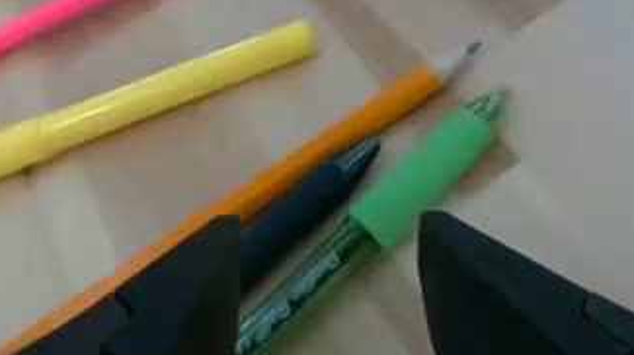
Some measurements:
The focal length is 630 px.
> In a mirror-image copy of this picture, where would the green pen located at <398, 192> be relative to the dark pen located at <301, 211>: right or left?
left
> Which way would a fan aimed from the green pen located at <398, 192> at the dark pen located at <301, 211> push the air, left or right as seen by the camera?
left
